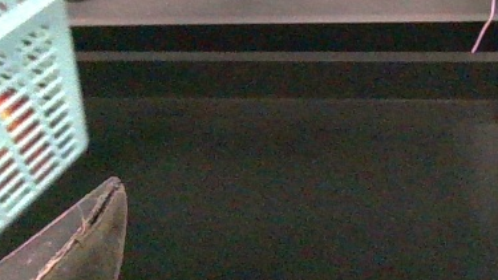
Measured left/right from the fingertips, the basket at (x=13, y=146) sits 9.2 inches to the left.
Along where the gripper points, the separation between its tips and the basket is 10.1 inches.
